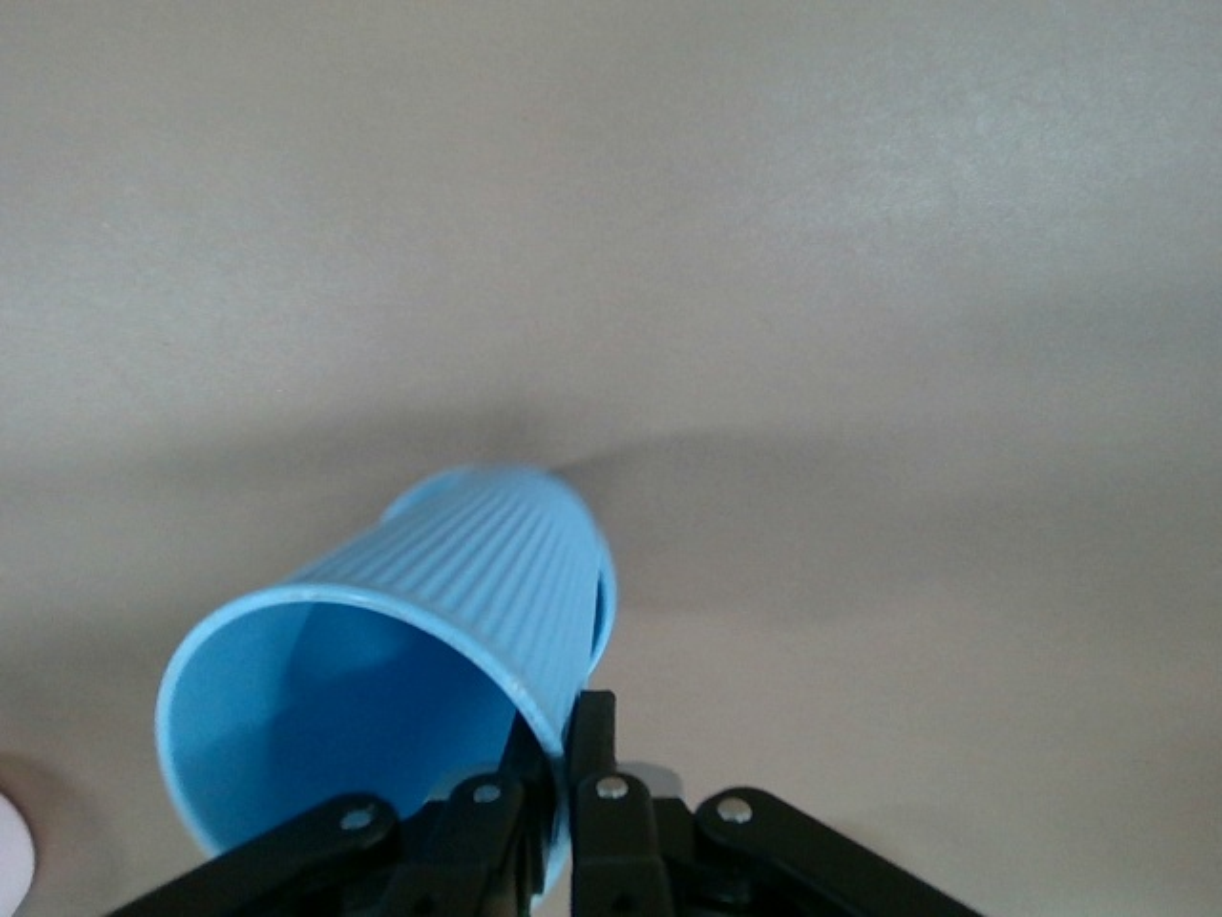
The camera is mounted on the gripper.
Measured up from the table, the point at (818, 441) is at 0 mm.
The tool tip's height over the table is 185 mm.
